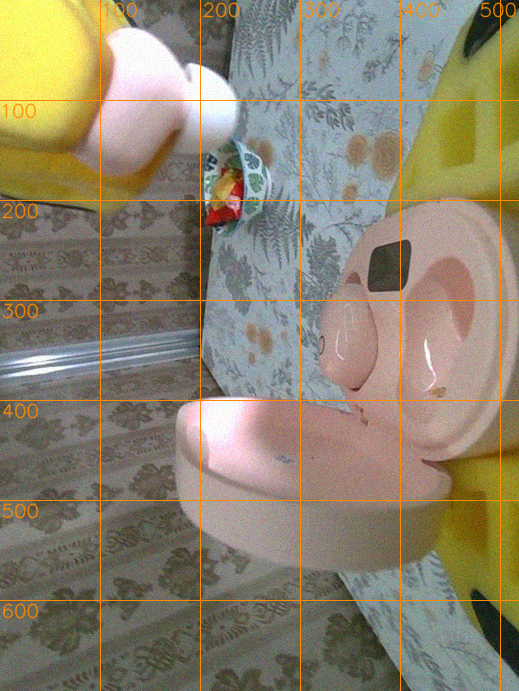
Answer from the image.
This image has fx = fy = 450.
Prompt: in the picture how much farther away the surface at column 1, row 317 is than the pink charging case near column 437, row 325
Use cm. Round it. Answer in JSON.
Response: {"result_cm": 64}

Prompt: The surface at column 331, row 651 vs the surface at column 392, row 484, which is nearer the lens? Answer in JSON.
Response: {"result": "surface at column 392, row 484"}

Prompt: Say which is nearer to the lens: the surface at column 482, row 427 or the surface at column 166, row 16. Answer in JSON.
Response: {"result": "surface at column 482, row 427"}

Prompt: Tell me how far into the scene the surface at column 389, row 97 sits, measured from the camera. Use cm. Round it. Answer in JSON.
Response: {"result_cm": 37}

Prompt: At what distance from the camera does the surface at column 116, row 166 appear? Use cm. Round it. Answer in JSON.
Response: {"result_cm": 7}

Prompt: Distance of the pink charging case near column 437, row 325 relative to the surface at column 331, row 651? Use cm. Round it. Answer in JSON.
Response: {"result_cm": 53}

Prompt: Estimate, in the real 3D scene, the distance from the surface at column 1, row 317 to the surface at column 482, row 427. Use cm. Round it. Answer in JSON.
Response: {"result_cm": 79}

